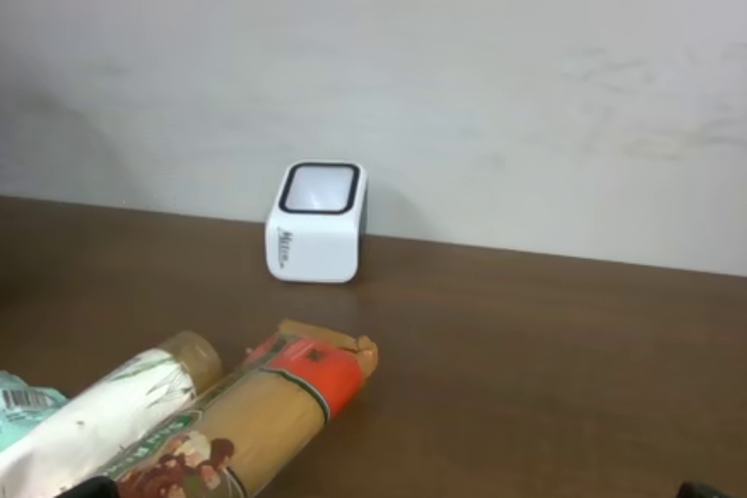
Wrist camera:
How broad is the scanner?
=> Roughly 9.7 centimeters
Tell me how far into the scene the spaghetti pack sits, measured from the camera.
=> Roughly 31.6 centimeters
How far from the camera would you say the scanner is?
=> Roughly 55.5 centimeters
